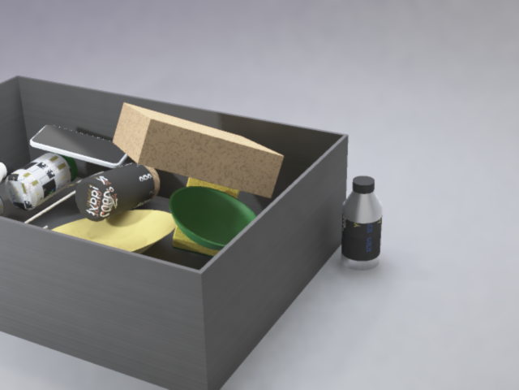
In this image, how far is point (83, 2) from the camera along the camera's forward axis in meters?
2.53

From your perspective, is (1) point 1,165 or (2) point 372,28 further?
(2) point 372,28

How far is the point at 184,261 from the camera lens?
1.21m

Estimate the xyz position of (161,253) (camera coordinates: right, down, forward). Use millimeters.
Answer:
(-142, 84, 1227)

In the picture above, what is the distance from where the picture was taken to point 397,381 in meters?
0.97

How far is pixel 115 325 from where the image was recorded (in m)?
0.96

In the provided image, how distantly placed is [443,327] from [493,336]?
6.1cm

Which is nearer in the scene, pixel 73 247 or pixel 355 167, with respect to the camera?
pixel 73 247

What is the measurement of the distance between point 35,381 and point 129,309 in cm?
15.1

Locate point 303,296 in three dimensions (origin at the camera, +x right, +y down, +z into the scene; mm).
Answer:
(59, 135, 1128)

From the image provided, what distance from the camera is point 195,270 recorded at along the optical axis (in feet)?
2.85

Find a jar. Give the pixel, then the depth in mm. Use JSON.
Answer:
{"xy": [116, 191], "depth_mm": 1237}

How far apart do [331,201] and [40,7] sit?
1.61m

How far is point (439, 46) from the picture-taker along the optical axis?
6.860ft

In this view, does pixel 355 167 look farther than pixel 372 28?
No

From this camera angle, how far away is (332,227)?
1195 millimetres

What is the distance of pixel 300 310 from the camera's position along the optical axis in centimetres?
109.8

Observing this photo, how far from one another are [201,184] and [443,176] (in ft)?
1.54
